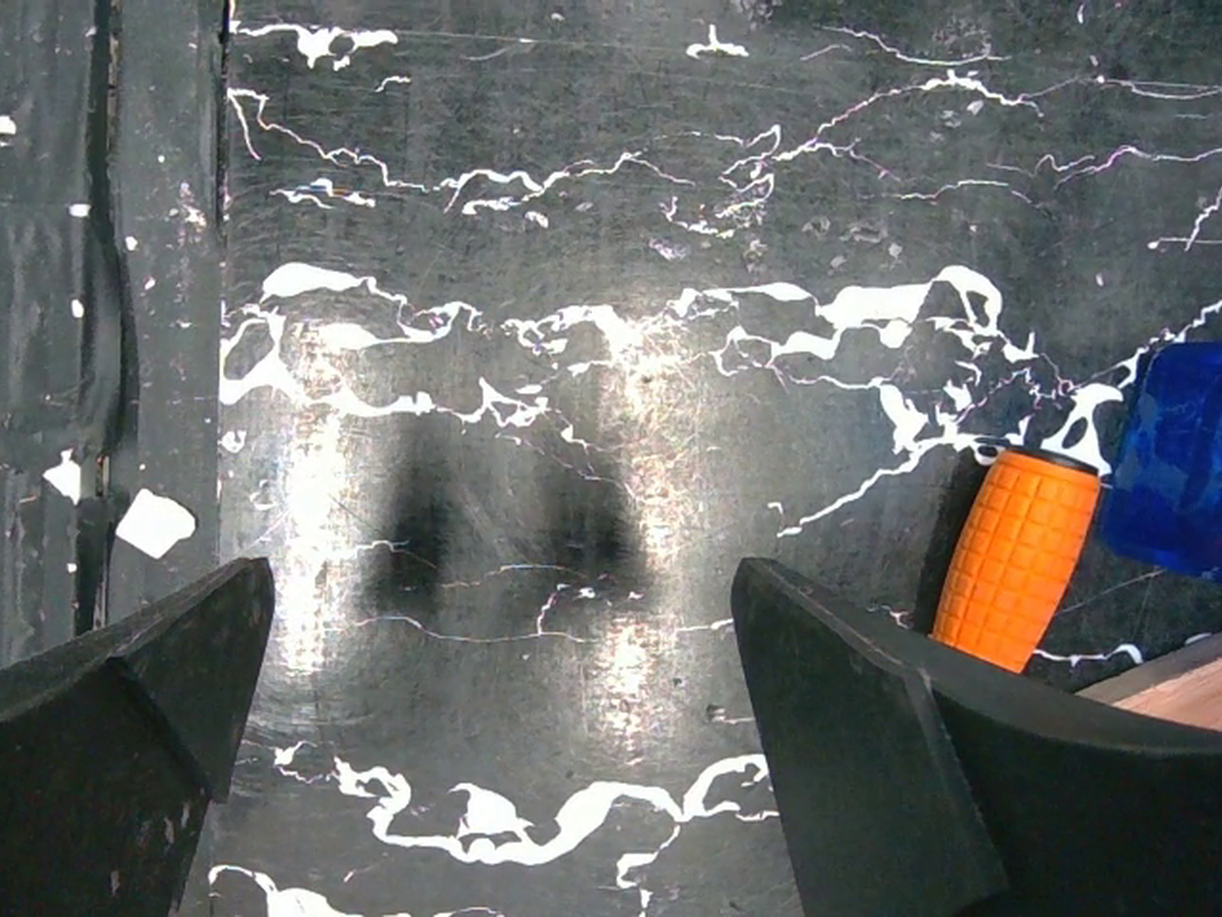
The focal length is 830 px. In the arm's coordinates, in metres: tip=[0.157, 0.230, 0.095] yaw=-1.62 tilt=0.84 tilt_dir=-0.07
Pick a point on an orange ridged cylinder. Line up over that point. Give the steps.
Orange ridged cylinder: pixel (1030, 516)
Spot straight below the gripper: (492, 526)
Gap right in the image ≈ 0.136 m
Gap up in the image ≈ 0.004 m
Image right, in the arm's axes = (cos(yaw), sin(yaw)) = (cos(-1.62), sin(-1.62)) = (-0.049, -0.999)
Image up, in the arm's axes = (-sin(yaw), cos(yaw)) = (0.999, -0.049)
Move = gap right * image right + gap up * image up = 0.136 * (-0.049, -0.999) + 0.004 * (0.999, -0.049) = (-0.003, -0.136) m
Goal = tip + move = (0.157, 0.230) + (-0.003, -0.136) = (0.154, 0.094) m
Distance to move = sqrt((-0.003)^2 + (-0.136)^2) = 0.136 m
Lined up already (within 0.02 m)? 0.136 >= 0.02, so no
